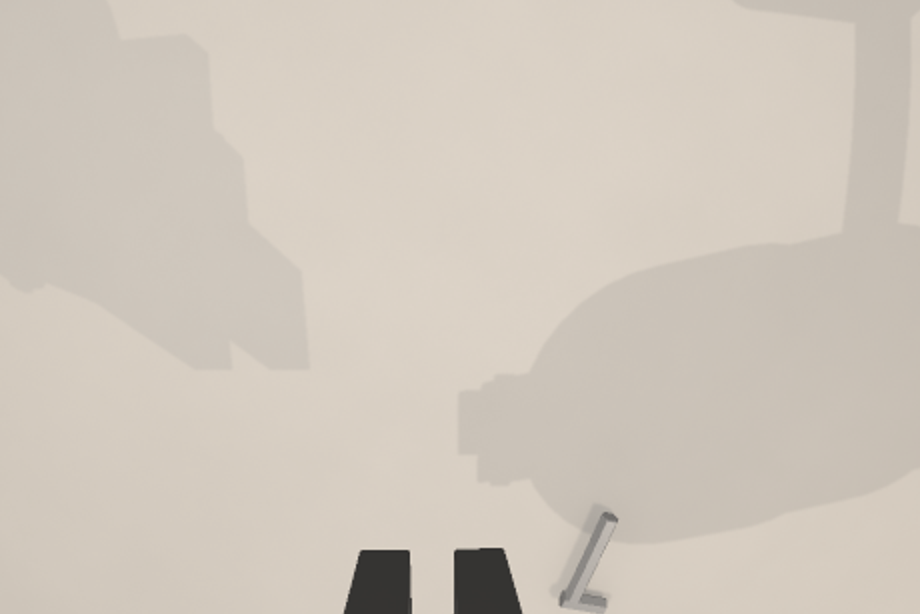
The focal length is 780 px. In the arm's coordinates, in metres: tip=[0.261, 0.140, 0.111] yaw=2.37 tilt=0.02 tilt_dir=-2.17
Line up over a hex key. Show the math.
Hex key: pixel (587, 571)
Going straight down, the gripper lands at: (431, 461)
Error right in the picture ~ 0.043 m
Error up in the picture ~ -0.034 m
Picture right, in the arm's axes = (cos(yaw), sin(yaw)) = (cos(2.37), sin(2.37)) = (-0.717, 0.697)
Picture up, in the arm's axes = (-sin(yaw), cos(yaw)) = (-0.697, -0.717)
Move = error right * picture right + error up * picture up = 0.043 * (-0.717, 0.697) + (-0.034) * (-0.697, -0.717) = (-0.007, 0.054) m
Target = tip + move = (0.261, 0.140) + (-0.007, 0.054) = (0.254, 0.194) m
Distance to move = sqrt((-0.007)**2 + 0.054**2) = 0.054 m
Already lined up (within 0.02 m)? 0.054 >= 0.02, so no
